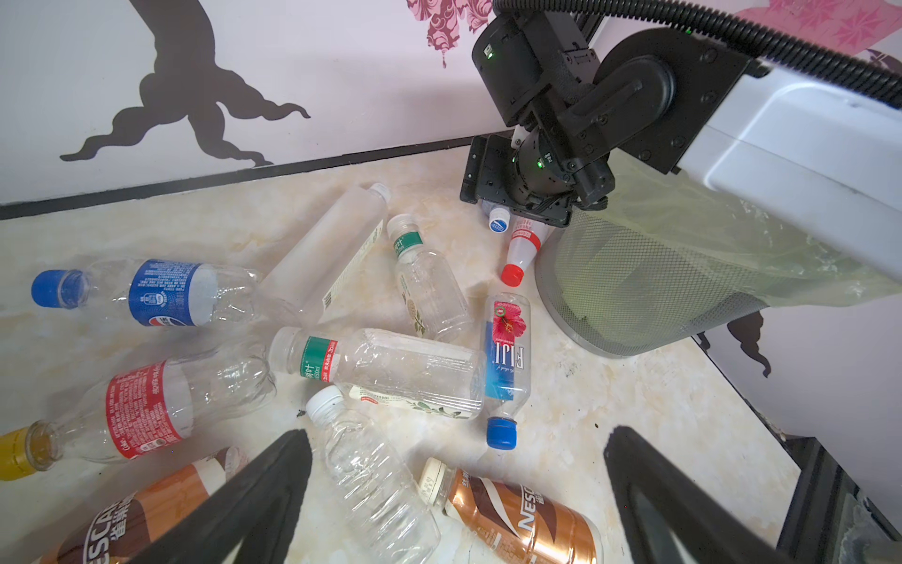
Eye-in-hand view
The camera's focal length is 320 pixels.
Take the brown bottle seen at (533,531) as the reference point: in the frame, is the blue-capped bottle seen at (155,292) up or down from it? up
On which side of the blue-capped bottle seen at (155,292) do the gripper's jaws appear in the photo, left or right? right
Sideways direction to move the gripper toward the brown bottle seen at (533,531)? right
